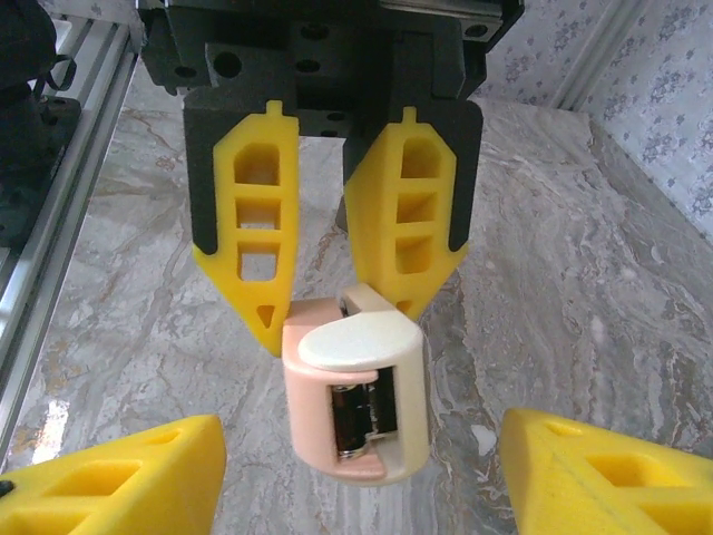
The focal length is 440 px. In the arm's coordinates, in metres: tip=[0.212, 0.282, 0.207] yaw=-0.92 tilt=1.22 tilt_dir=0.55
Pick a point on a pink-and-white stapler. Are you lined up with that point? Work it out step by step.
Pink-and-white stapler: at (357, 401)
Spot straight below the gripper: (362, 432)
Error right in the picture ≈ -0.005 m
Error up in the picture ≈ 0.000 m
Picture right, in the arm's axes = (cos(yaw), sin(yaw)) = (cos(-0.92), sin(-0.92)) = (0.606, -0.796)
Picture up, in the arm's axes = (-sin(yaw), cos(yaw)) = (0.796, 0.606)
Move = error right × picture right + error up × picture up = -0.005 × (0.606, -0.796) + 0.000 × (0.796, 0.606) = (-0.003, 0.004) m
Goal = tip + move = (0.212, 0.282) + (-0.003, 0.004) = (0.209, 0.286) m
Distance to move = √((-0.003)² + 0.004²) = 0.005 m
Lined up (within 0.02 m)? 0.005 < 0.02, so yes
